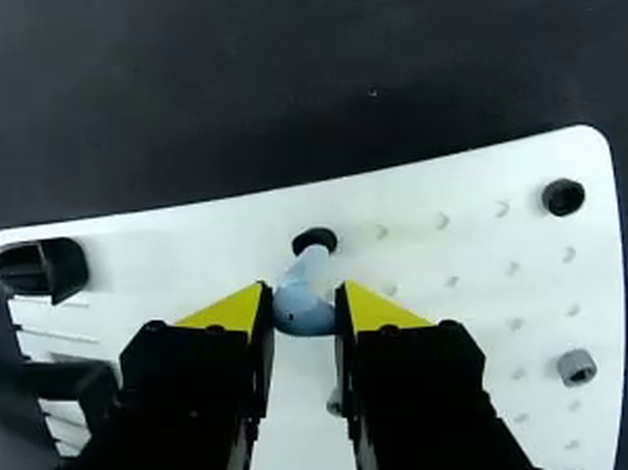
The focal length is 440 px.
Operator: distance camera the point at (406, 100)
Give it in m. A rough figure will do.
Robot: 0.14 m
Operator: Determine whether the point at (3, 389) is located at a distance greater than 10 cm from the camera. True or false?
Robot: True
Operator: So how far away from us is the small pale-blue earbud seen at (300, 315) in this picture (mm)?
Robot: 104 mm
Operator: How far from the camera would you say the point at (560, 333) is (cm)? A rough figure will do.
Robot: 13 cm
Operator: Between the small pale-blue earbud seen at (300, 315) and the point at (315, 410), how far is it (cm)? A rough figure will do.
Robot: 8 cm
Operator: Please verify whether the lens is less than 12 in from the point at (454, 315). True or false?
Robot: True
